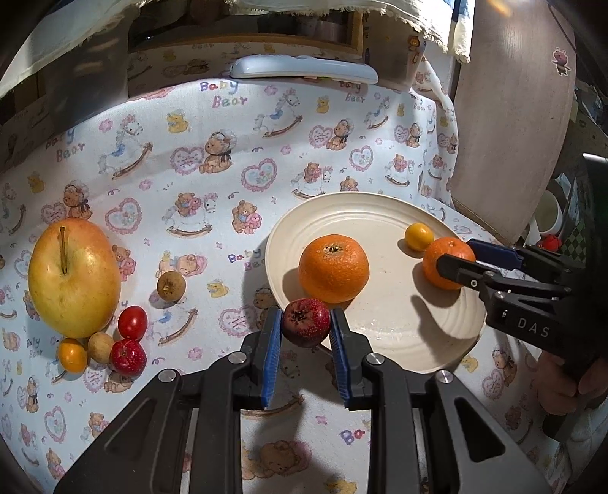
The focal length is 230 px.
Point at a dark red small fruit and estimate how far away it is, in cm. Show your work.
Location: (306, 322)
Opposite edges: (306, 298), (306, 348)
Span in the image = 348 - 298 = 50 px
True span ≈ 2.5 cm
Depth = focal length * true span / span in the image = 230 * 2.5 / 50 = 11.5 cm
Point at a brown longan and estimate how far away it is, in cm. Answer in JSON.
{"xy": [171, 286], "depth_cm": 15.2}
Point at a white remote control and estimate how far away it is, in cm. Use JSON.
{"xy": [304, 68], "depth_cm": 14.8}
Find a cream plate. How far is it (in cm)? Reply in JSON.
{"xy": [395, 342], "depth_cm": 14.7}
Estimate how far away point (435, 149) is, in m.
0.32
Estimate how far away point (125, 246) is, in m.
0.17
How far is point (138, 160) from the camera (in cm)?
13.5
